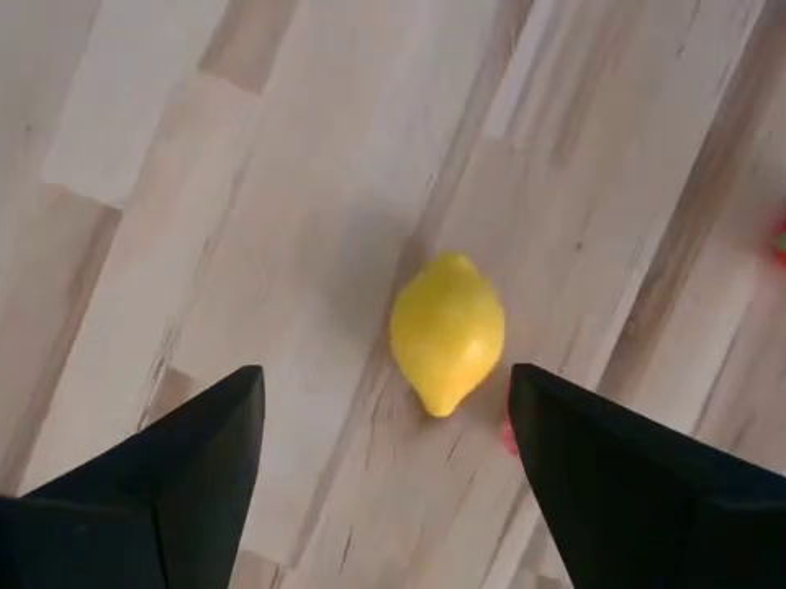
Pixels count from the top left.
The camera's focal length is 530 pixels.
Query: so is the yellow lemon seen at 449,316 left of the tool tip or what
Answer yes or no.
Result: no
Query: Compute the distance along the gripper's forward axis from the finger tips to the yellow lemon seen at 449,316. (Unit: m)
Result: 0.082
